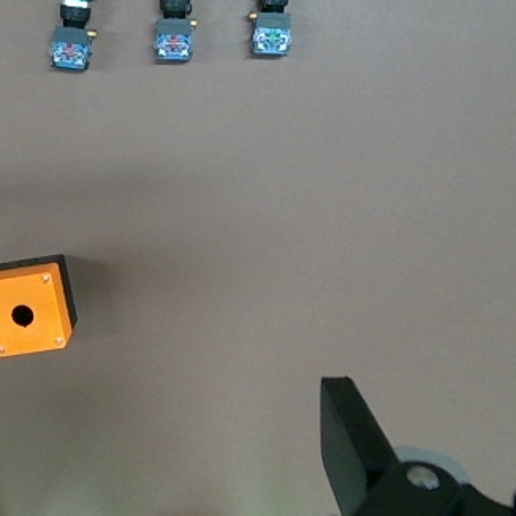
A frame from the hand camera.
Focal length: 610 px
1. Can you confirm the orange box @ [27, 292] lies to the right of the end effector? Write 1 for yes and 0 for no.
0
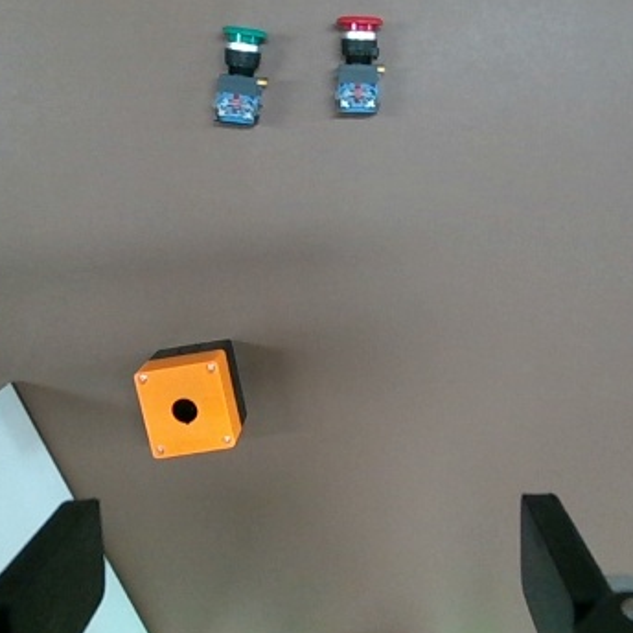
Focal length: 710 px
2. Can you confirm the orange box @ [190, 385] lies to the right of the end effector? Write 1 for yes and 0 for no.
0
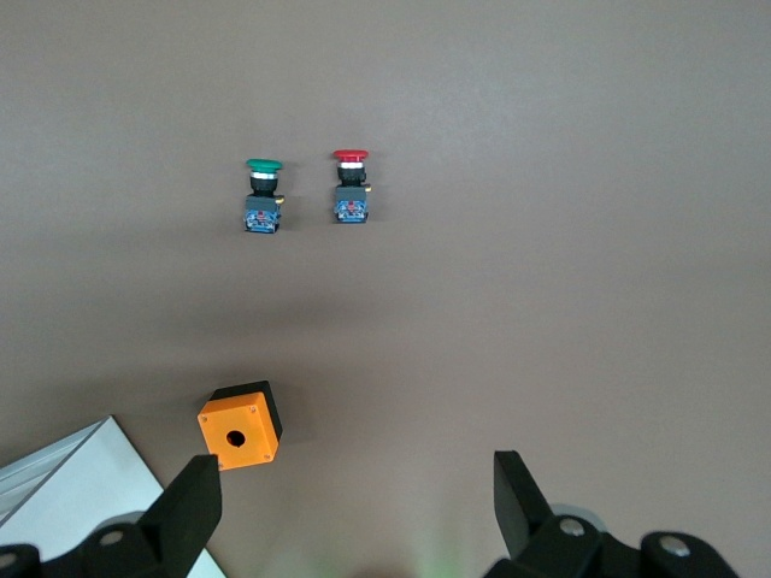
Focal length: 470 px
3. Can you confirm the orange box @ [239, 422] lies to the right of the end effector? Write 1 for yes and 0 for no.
0
